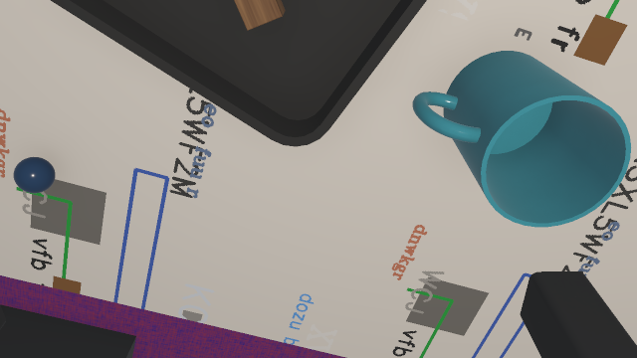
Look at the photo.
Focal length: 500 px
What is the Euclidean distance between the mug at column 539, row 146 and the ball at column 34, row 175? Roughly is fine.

403mm

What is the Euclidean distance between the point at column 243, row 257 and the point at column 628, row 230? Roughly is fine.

350mm

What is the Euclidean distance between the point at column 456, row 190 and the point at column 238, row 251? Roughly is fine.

205mm

